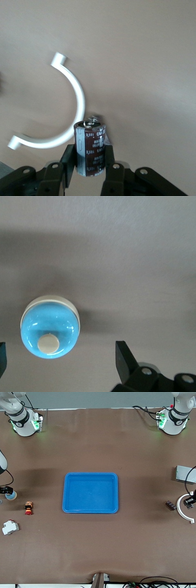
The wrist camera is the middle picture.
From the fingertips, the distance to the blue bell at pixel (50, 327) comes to two centimetres.
